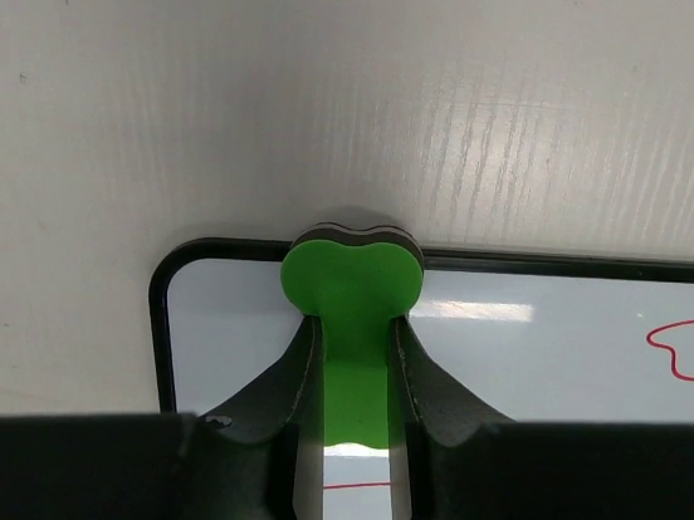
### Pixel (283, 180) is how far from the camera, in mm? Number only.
148

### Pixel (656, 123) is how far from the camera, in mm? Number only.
139

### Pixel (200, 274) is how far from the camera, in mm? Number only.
159

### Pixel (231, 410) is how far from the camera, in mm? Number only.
80

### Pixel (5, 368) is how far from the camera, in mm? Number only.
174

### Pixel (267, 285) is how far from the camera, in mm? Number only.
160

